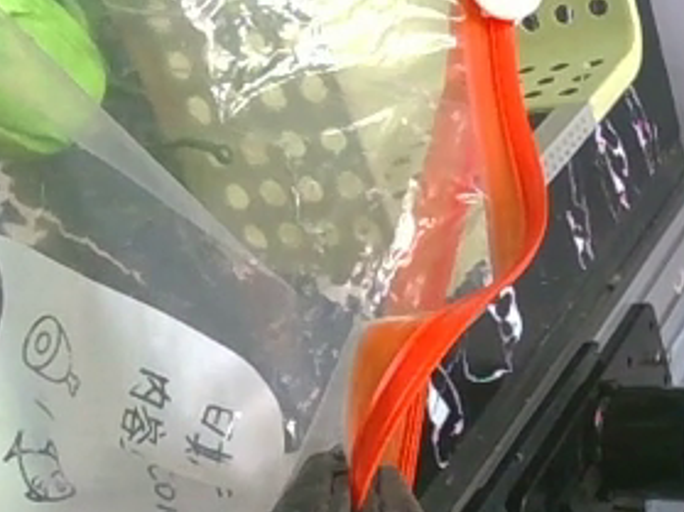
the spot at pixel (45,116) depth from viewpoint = 195 millimetres
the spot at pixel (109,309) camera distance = 168 millimetres
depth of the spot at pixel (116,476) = 159 millimetres
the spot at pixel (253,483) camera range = 153 millimetres
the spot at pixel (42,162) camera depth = 190 millimetres
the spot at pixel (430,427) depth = 459 millimetres
